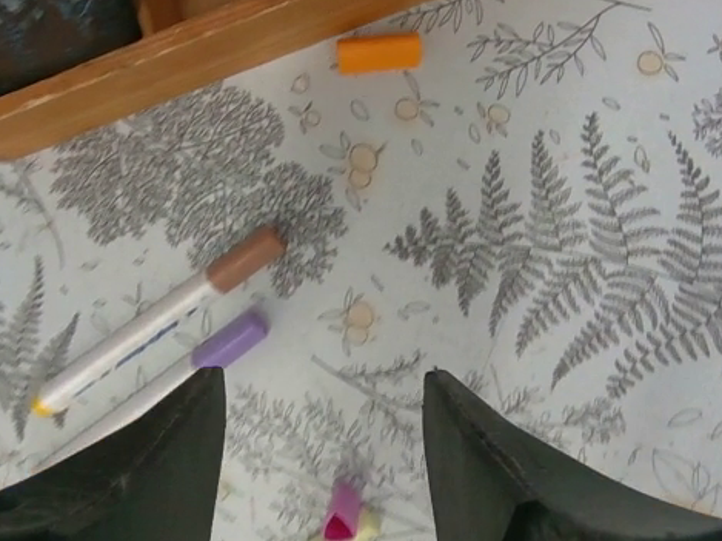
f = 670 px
Input: If the arm was aimed at the brown cap at (259, 248) but stopped at the orange cap at (390, 51), on which side of its target did it miss, right or left? Format: JSON
Output: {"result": "right"}
Input: If the image were flipped vertically, which would be further left, the brown cap at (259, 248) or the orange cap at (390, 51)? Format: JSON
Output: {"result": "the brown cap"}
Input: A scanner reads this picture one horizontal line at a time, beginning with the bottom line. Which of the orange cap at (390, 51) or the brown cap at (259, 248) does it reach first? Format: JSON
Output: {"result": "the brown cap"}
Input: Suppose a haze effect is added that grows stronger toward the bottom of the picture; which of the brown cap at (259, 248) or the orange cap at (390, 51) looks hazier? Format: JSON
Output: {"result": "the brown cap"}
